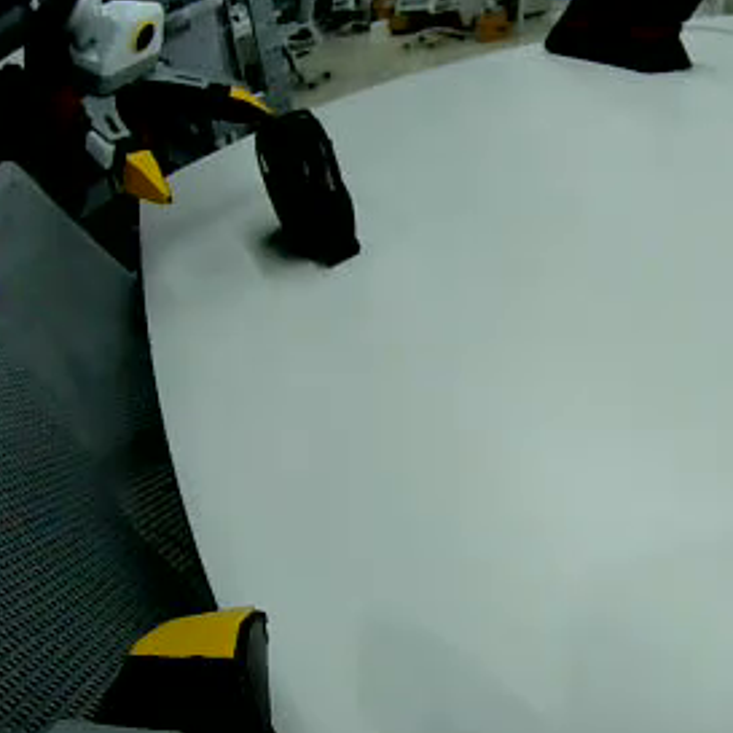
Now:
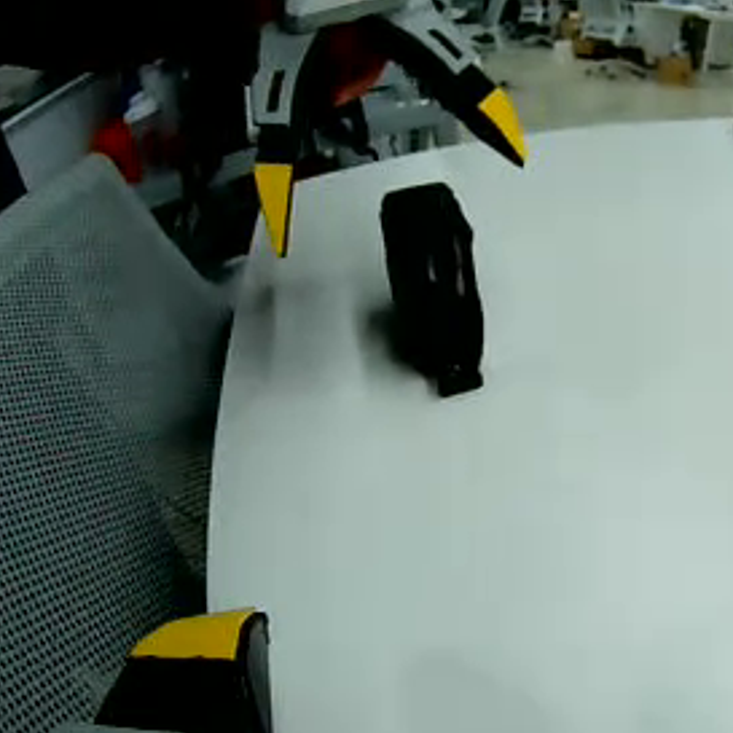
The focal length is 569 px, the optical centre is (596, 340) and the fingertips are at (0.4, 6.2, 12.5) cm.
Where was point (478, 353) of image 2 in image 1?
[352, 229]
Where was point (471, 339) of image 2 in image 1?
[344, 218]
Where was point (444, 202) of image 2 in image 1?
[307, 120]
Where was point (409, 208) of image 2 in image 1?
[279, 130]
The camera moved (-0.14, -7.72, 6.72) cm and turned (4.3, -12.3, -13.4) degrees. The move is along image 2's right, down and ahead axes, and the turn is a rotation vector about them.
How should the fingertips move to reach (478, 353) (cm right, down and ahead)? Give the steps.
Match in image 1: (352, 229)
Lens distortion: too large to triangulate
Estimated depth ≈ 29.4 cm
Right of the camera = (x - centre x) · depth / focal length = (478 - 596) · 29.4 / 569 = -6.1 cm
Down from the camera = (y - centre y) · depth / focal length = (353 - 340) · 29.4 / 569 = 0.7 cm
Offset = (right, down, depth) - fingertips = (-6.1, 0.7, 29.4) - (0.4, 6.2, 12.5) = (-6.5, -5.5, 16.9) cm
Between the fingers? no
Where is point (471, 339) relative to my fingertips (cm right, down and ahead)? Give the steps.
Match in image 1: (344, 218)
Lens distortion: too large to triangulate
Estimated depth ≈ 29.2 cm
Right of the camera = (x - centre x) · depth / focal length = (471 - 596) · 29.2 / 569 = -6.4 cm
Down from the camera = (y - centre y) · depth / focal length = (339 - 340) · 29.2 / 569 = -0.1 cm
Offset = (right, down, depth) - fingertips = (-6.4, -0.1, 29.2) - (0.4, 6.2, 12.5) = (-6.8, -6.3, 16.7) cm
Between the fingers? no
